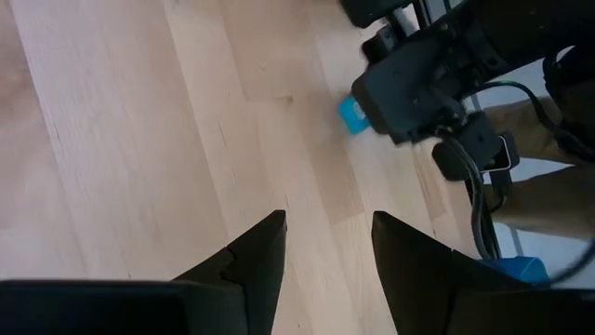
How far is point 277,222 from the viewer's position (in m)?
0.093

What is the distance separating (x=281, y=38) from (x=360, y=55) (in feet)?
0.331

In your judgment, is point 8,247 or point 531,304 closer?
point 531,304

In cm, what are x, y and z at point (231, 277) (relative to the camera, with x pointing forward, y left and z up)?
(6.0, 1.4, -2.1)

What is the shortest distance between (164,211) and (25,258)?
79 millimetres

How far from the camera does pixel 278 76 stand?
0.284 metres

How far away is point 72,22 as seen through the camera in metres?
0.208

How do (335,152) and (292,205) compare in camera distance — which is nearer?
(292,205)

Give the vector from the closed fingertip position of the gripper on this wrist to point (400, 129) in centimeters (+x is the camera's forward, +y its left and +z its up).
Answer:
(8.6, -5.5, 4.5)

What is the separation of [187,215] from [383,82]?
0.169m

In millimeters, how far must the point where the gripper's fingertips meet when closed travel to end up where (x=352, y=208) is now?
199

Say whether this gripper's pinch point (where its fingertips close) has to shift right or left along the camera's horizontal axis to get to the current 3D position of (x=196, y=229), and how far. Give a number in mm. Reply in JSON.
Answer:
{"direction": "left", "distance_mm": 88}

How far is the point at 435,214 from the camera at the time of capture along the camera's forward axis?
0.364 metres

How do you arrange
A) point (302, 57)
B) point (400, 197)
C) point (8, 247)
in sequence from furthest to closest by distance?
1. point (400, 197)
2. point (302, 57)
3. point (8, 247)

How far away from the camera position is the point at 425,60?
198 mm

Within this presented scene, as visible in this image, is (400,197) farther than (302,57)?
Yes

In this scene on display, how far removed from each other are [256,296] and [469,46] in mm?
195

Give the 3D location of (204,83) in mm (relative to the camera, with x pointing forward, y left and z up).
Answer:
(248, 79, 72)

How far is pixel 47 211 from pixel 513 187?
0.485 meters

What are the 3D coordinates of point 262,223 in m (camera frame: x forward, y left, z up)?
(0.092, 0.012, -0.016)

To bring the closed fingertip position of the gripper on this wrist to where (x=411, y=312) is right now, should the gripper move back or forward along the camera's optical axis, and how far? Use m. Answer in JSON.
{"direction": "back", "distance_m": 0.034}

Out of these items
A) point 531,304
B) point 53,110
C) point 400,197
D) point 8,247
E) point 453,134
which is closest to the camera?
point 531,304

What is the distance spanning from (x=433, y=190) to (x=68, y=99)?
1.211 feet

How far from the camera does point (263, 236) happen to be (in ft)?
0.267

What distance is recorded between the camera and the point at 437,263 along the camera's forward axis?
67 mm

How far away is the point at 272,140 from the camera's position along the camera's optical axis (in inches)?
10.66

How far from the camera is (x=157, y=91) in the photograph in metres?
0.229
